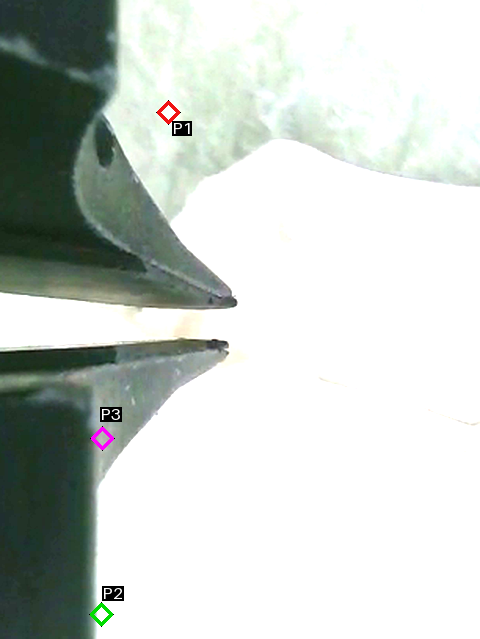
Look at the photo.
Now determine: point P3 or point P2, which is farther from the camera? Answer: point P2
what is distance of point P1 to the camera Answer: 8.4 in
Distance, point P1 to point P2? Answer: 9.8 in
